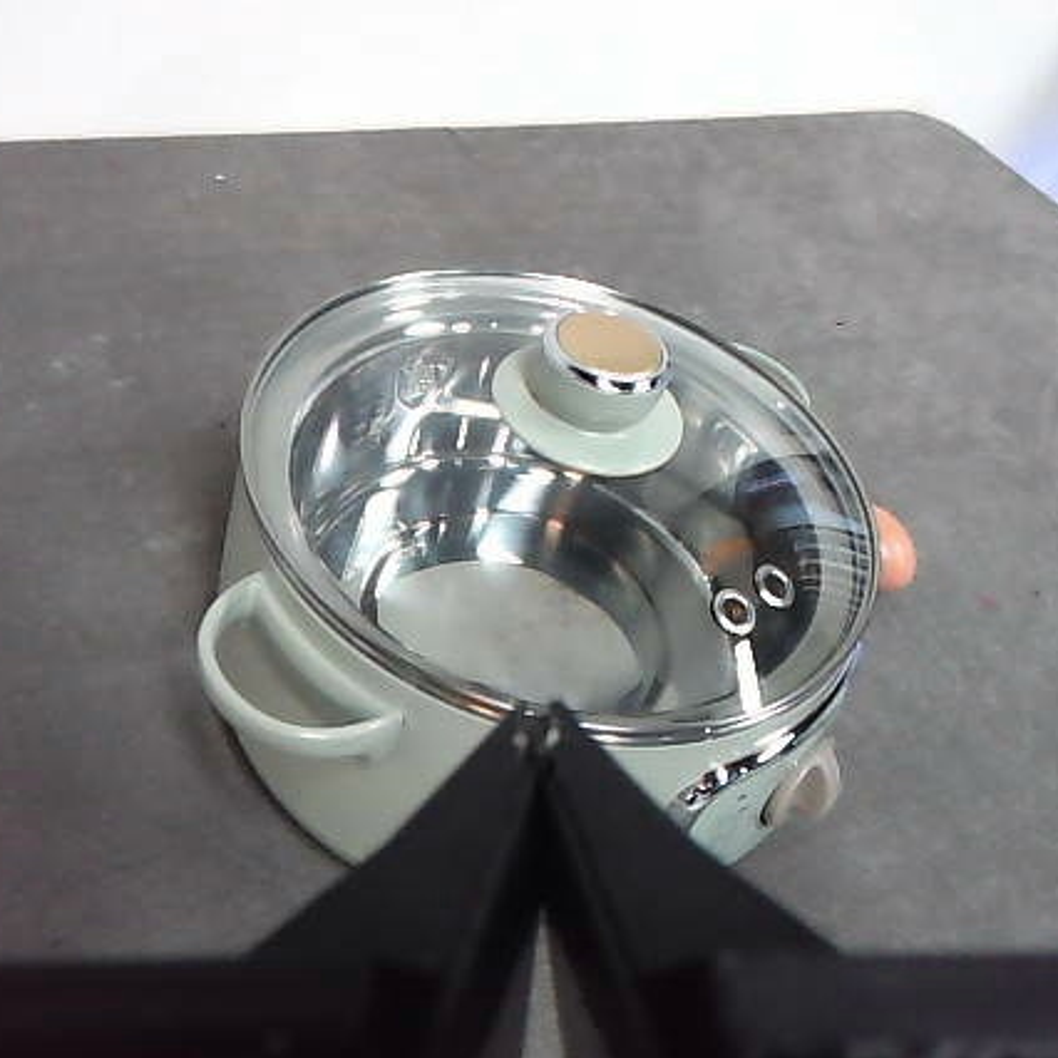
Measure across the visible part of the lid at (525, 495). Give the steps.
Actual size ≈ 23.4 cm
Endpoints: (242, 439), (876, 566)
Apparent size = sqrt((876 - 242)^2 + (566 - 439)^2) = 647 px
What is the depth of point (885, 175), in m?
0.993
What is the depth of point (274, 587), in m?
0.355
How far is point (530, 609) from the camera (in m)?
0.527
